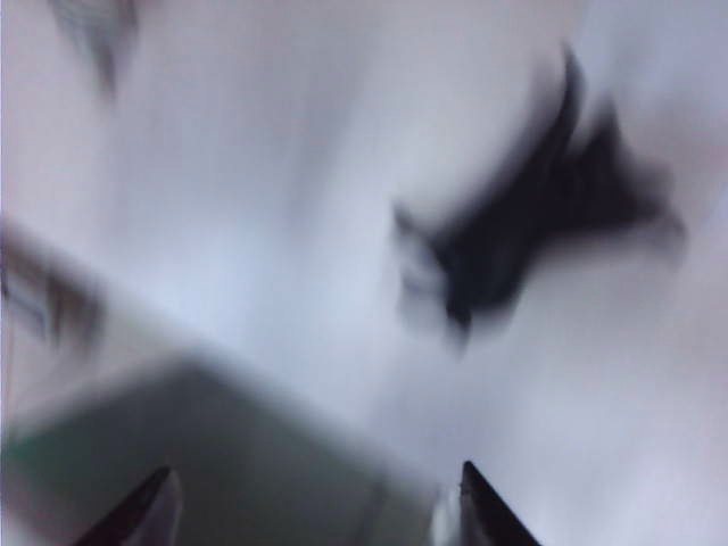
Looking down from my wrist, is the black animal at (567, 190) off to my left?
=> no
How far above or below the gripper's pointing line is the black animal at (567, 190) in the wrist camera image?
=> 3.5 centimeters up
